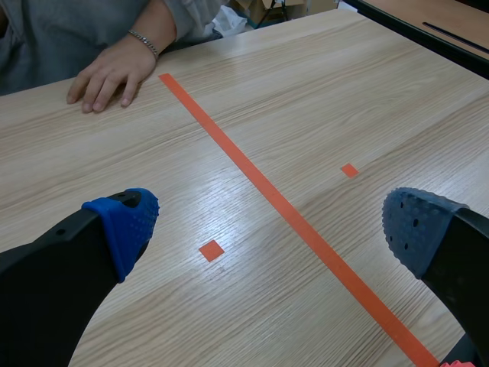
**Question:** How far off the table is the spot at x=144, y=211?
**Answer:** It's 210 mm up.

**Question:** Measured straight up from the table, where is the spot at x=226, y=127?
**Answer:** It's 0 mm up.

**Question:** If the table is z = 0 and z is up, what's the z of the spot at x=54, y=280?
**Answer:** It's 226 mm up.

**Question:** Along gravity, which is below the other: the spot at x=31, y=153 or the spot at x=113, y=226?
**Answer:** It's the spot at x=31, y=153.

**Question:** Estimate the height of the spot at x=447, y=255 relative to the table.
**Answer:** It's 224 mm up.

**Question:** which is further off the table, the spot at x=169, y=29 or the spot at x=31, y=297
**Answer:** It's the spot at x=31, y=297.

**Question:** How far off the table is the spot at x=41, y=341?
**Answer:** Its height is 219 mm.

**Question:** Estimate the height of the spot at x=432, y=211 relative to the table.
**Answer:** It's 229 mm up.

